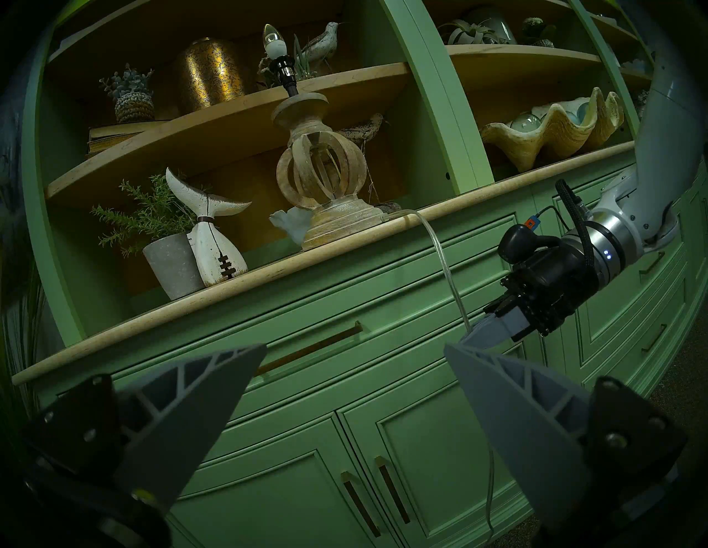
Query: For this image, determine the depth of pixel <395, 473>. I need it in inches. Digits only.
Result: 17
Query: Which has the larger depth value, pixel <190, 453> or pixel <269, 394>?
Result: pixel <269, 394>
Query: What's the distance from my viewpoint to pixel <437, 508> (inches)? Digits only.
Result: 18
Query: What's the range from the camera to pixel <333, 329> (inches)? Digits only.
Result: 15
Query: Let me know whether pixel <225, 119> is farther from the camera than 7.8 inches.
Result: yes
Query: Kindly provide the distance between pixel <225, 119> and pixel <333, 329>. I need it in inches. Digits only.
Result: 18
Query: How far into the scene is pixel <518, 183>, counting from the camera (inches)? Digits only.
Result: 17
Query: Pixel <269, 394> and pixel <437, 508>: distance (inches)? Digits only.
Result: 17
